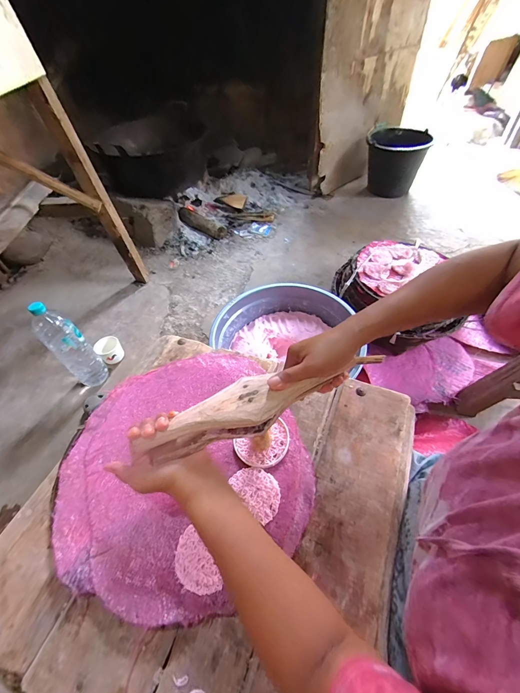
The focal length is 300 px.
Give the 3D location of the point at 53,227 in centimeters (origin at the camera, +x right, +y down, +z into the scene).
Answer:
(-107.9, -62.1, 157.0)

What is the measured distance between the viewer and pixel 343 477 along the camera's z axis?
452 millimetres

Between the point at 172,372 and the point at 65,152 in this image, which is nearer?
the point at 172,372

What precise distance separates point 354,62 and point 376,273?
99.5 centimetres

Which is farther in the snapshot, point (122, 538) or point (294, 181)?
point (294, 181)

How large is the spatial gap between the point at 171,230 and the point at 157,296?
43.6cm

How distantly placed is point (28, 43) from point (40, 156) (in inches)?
44.12

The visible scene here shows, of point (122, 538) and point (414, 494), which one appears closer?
point (122, 538)

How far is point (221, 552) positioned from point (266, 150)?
7.102 ft

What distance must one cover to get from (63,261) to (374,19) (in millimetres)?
1649

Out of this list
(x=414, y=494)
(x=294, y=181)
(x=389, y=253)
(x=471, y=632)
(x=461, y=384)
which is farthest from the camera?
(x=294, y=181)

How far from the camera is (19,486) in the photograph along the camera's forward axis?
778mm

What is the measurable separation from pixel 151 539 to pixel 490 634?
37.0 centimetres

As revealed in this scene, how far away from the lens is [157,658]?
0.34 metres

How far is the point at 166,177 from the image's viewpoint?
1419 millimetres

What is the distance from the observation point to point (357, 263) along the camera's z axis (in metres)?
1.02

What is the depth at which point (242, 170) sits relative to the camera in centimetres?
165.3

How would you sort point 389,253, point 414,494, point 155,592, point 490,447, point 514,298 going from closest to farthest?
point 490,447 < point 514,298 < point 155,592 < point 414,494 < point 389,253

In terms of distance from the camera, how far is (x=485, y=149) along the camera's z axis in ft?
6.87

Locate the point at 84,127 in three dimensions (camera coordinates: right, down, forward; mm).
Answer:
(-1036, -1293, 1775)

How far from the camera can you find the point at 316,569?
0.38 metres

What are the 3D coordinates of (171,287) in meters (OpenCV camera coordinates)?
(-0.374, -0.249, 1.271)

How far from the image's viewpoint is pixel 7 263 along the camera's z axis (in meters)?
1.34
